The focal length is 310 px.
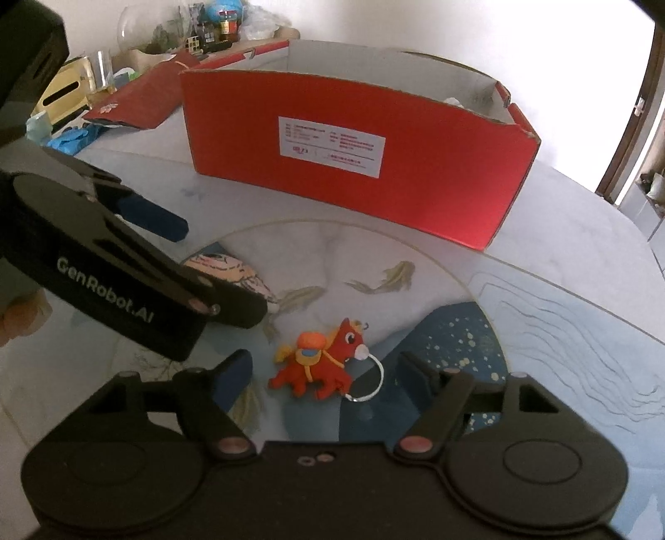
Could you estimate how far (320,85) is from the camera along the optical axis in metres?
0.171

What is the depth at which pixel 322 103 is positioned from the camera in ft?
0.596

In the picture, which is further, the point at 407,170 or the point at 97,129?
the point at 97,129

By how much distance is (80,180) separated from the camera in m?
0.116

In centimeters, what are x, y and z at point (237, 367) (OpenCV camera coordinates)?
(-3.3, 3.1, 10.9)

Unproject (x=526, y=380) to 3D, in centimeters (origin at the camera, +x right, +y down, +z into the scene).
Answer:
(6.2, 2.9, 7.7)

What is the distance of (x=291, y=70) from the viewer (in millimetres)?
346

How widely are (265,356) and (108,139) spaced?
17.49 inches

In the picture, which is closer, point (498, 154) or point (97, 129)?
point (498, 154)

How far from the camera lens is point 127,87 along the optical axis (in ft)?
1.266

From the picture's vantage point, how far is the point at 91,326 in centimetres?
16.6

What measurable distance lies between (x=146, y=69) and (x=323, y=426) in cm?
86.5

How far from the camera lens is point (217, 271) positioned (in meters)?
0.154

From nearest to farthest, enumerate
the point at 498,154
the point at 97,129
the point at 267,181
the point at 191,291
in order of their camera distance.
the point at 191,291
the point at 498,154
the point at 267,181
the point at 97,129

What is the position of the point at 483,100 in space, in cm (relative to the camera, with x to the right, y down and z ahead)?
(19.1, -22.2, 29.0)

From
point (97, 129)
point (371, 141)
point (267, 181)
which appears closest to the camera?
point (371, 141)

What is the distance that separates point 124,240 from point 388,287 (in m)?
0.158

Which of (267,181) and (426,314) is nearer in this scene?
(426,314)

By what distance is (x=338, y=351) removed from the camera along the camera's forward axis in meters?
0.157

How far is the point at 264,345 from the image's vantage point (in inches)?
6.71

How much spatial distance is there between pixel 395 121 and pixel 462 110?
0.144ft

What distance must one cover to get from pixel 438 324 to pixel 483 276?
64mm

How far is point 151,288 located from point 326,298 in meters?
0.124
